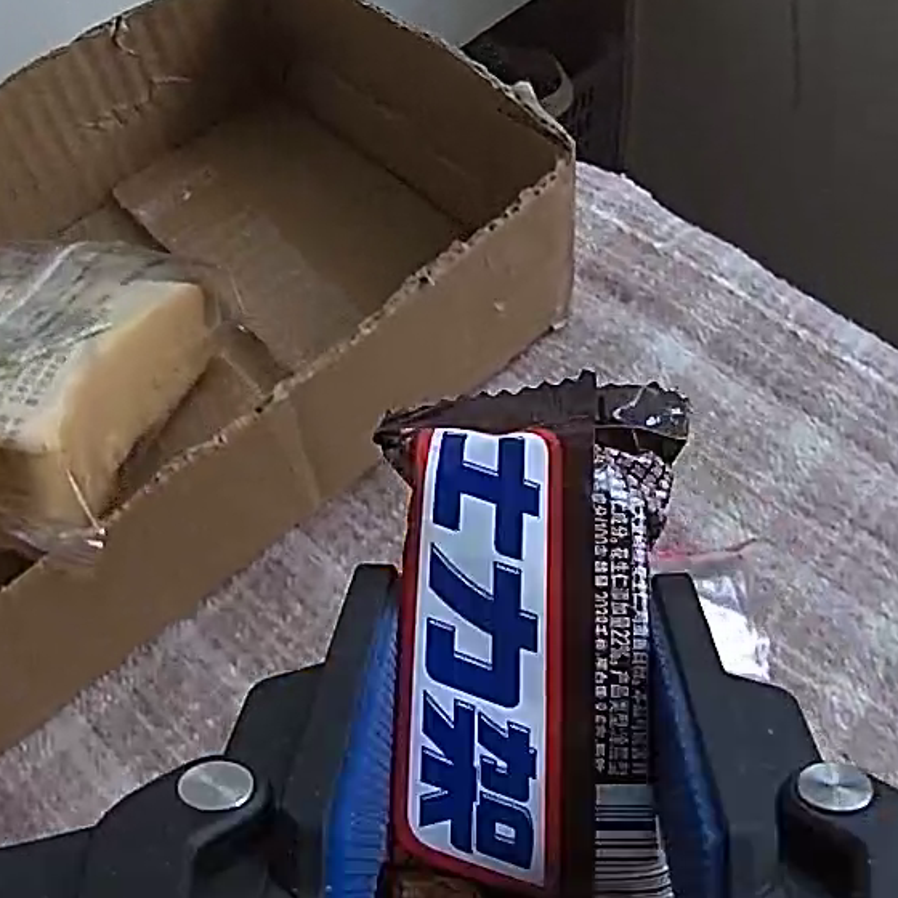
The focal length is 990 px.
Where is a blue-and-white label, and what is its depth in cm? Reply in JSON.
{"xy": [473, 780], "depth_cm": 9.3}
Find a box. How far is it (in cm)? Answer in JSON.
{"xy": [376, 207], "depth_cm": 32.6}
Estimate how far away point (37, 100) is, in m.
0.300
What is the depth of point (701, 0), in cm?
72.0
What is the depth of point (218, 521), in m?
0.222
